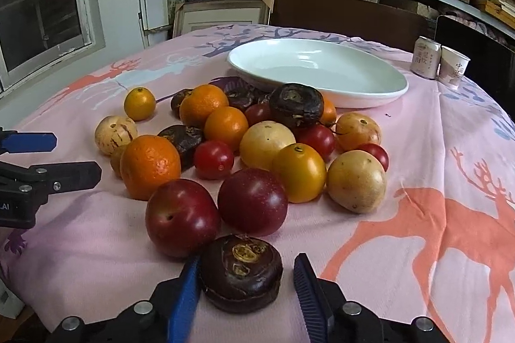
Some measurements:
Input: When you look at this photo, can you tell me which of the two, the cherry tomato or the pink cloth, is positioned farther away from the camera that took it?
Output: The cherry tomato
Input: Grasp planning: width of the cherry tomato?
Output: Approx. 30 mm
